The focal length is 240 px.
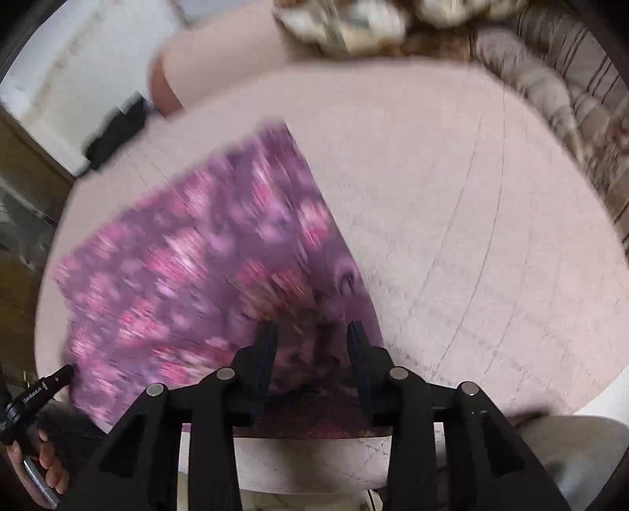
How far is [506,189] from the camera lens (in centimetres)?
18.9

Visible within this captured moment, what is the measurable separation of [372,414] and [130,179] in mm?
601

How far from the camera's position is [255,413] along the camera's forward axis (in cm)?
6.2

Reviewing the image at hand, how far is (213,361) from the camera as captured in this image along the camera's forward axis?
15.8 centimetres

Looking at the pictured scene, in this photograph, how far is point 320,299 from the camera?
159mm

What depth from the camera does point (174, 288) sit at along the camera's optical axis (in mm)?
187

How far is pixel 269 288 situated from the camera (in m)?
0.170

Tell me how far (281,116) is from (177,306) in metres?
0.312

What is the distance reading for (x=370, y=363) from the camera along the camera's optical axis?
81 millimetres

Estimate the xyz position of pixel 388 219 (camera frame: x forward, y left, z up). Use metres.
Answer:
(0.211, -0.070, 0.039)

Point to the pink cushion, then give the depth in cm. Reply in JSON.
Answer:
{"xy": [452, 197], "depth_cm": 20.3}

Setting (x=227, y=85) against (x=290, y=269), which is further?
(x=227, y=85)

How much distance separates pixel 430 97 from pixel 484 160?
0.152 metres

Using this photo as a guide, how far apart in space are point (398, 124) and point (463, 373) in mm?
289

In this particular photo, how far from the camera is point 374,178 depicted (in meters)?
0.235

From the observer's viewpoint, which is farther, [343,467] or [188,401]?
[343,467]

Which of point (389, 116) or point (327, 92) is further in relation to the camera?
point (327, 92)

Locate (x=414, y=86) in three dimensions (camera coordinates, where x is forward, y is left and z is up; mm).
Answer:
(293, -167, 290)
